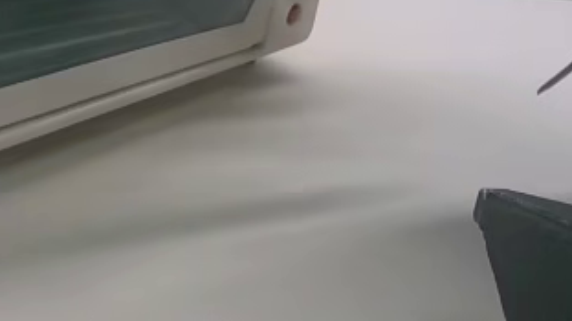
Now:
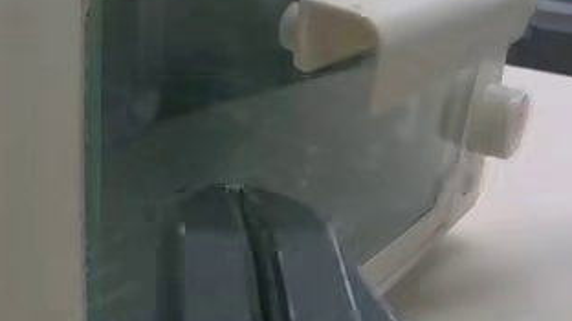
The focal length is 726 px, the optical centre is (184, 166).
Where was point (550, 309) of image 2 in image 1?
[344, 127]
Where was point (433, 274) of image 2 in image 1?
[253, 94]
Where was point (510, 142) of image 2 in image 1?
out of view
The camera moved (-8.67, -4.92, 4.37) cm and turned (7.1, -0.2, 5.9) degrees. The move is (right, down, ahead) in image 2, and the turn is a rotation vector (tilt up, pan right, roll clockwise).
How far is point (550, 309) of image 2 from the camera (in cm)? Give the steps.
Match in image 1: (344, 127)
Lens distortion: small
Without the rotation = (344, 127) rotated by (-7.1, 0.2, -5.9) degrees = (346, 201)
Shift in x = 346 - 550 = -204 px
Pixels from centre = 346 - 184 = 162 px
Depth = (focal length · move right - pixels from centre · move ahead) / shift = (726 · (-8.67) - 162 · 4.37) / (-204) = (-6294.42 - 707.94) / (-204) = -7002.36 / (-204) = 34.3 cm
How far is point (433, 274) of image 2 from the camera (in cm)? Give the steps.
Match in image 1: (253, 94)
Lens distortion: small
Without the rotation = (253, 94) rotated by (-7.1, 0.2, -5.9) degrees = (252, 177)
Shift in x = 252 - 433 = -181 px
Pixels from centre = 252 - 184 = 68 px
Depth = (focal length · move right - pixels from centre · move ahead) / shift = (726 · (-8.67) - 68 · 4.37) / (-181) = (-6294.42 - 297.16) / (-181) = -6591.58 / (-181) = 36.4 cm
